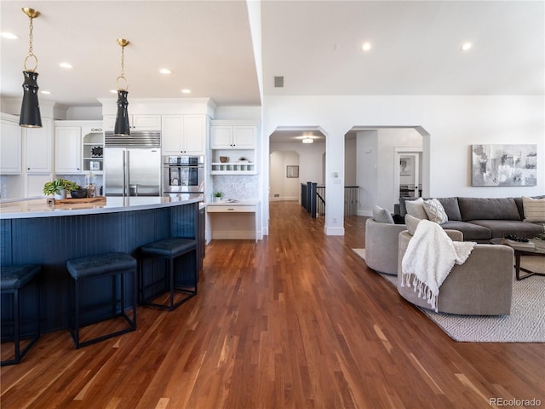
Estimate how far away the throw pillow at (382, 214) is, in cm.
382.4
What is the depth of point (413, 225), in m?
2.961
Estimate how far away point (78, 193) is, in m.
2.992
